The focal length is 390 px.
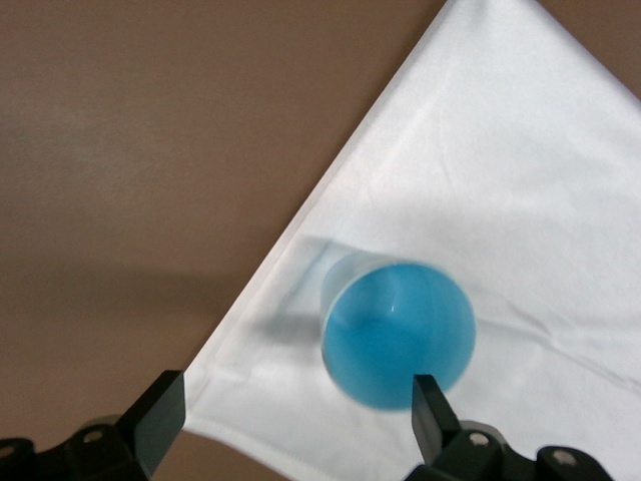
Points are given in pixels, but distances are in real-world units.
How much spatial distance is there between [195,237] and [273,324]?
0.08m

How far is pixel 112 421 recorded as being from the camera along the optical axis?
4.65 inches

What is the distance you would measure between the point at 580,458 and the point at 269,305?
0.19 m

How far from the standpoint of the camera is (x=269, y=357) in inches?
10.36

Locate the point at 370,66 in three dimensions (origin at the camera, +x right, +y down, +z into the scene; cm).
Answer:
(3.0, -11.6, 25.2)

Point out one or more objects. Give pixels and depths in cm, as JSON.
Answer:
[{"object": "cup", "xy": [398, 335], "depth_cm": 25.5}]

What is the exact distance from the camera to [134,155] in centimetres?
24.0

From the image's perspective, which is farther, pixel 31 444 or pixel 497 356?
pixel 497 356

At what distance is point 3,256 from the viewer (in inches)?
9.33

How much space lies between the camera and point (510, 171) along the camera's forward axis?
27.1cm

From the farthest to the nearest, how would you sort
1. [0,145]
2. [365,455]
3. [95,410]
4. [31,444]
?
[365,455], [95,410], [0,145], [31,444]

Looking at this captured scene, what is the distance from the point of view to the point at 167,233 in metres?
0.25

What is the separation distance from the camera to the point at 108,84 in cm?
23.3

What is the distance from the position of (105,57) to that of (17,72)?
0.05 metres

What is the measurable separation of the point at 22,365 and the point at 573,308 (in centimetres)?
38.5

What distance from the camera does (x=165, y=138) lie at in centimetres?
24.1

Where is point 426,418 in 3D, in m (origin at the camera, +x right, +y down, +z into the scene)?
(0.034, 0.058, 0.128)

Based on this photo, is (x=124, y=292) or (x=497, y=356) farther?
(x=497, y=356)
